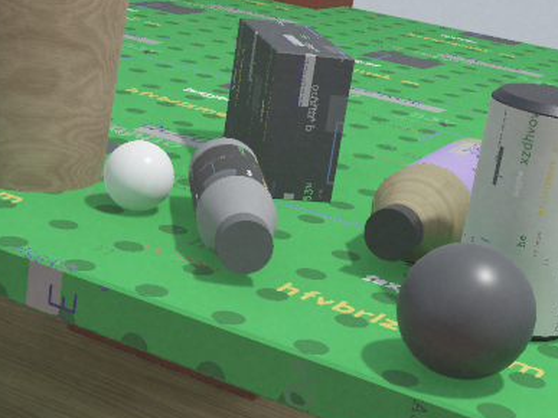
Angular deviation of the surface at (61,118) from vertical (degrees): 2 degrees
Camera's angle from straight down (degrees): 73 degrees
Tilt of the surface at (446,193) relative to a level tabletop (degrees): 46 degrees
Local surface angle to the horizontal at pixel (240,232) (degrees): 90 degrees
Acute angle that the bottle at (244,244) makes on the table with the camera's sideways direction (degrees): 83 degrees
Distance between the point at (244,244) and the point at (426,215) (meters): 0.112 m
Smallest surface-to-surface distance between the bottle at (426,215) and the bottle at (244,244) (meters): 0.048 m
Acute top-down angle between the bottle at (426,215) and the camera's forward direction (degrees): 23 degrees
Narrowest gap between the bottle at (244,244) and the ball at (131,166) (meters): 0.010 m
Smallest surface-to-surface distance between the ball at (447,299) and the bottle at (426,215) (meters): 0.072 m
